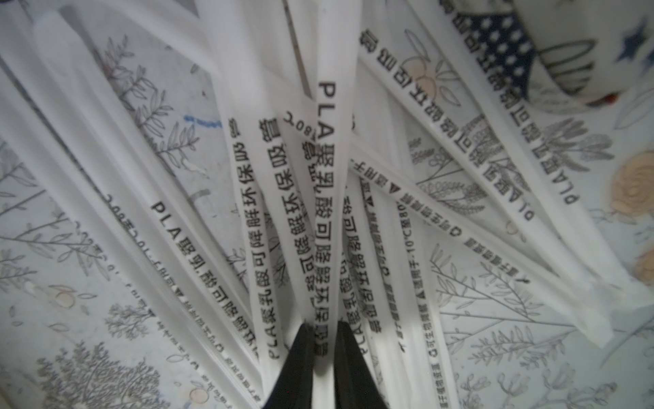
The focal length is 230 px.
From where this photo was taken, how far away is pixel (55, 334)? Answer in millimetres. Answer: Close to 103 millimetres.
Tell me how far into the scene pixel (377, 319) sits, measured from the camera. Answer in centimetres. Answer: I'd say 10.1 centimetres.
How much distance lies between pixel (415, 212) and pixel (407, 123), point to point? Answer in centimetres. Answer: 3.2 centimetres or so.
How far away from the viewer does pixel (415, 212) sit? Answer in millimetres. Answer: Looks like 88 millimetres.
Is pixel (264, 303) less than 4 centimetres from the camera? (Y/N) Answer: N
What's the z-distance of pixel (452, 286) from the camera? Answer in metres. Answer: Roughly 0.106 metres from the viewpoint.
